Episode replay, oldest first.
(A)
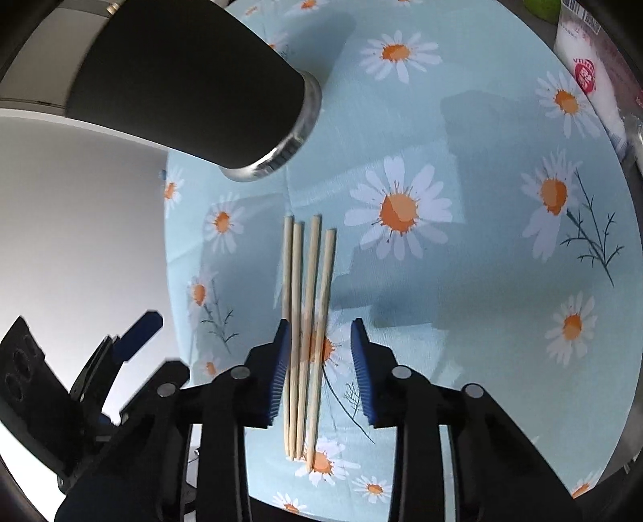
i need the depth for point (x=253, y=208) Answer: around 0.190 m
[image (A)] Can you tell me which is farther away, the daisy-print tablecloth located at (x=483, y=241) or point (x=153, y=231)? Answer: point (x=153, y=231)
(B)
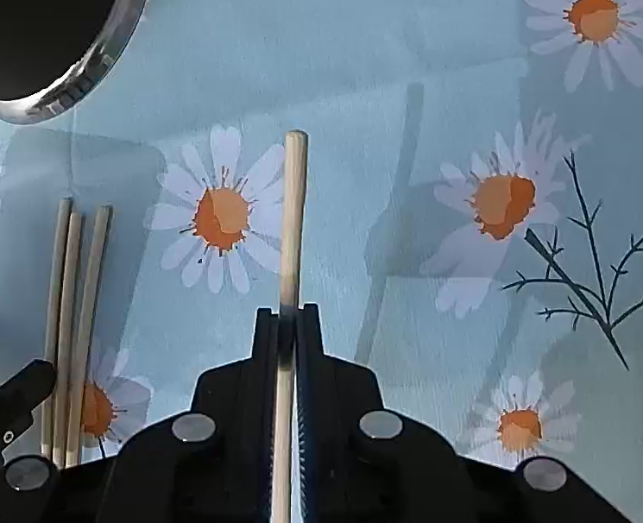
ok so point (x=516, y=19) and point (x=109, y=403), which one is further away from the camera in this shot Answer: point (x=109, y=403)
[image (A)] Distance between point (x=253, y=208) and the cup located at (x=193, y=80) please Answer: around 0.113 m
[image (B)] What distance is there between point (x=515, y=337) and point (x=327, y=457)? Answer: around 0.105 m
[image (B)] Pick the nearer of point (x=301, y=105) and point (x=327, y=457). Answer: point (x=327, y=457)
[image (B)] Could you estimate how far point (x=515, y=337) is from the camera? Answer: around 0.165 m
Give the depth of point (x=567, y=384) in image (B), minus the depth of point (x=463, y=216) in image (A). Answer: 0.044 m
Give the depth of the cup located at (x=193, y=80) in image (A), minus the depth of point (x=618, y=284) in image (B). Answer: -0.065 m
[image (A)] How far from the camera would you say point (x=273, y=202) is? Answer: around 0.179 m
